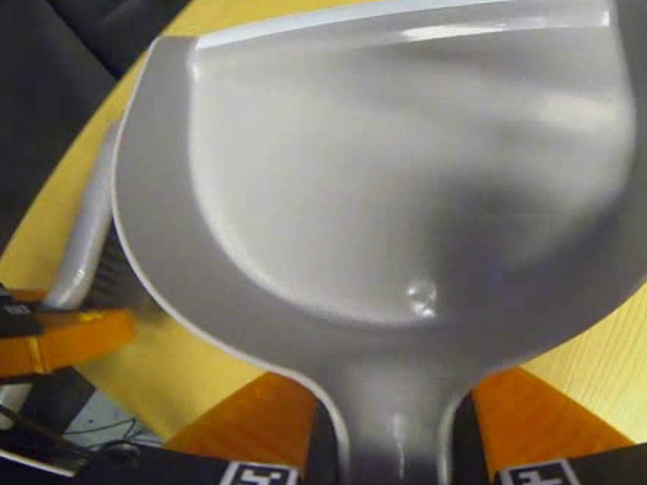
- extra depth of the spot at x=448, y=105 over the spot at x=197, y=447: 49 millimeters
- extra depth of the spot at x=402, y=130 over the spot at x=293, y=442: 51 millimeters
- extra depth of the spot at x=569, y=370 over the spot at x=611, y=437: 115 millimeters
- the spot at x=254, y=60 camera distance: 162 millimeters
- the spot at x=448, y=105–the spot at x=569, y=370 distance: 154 millimeters
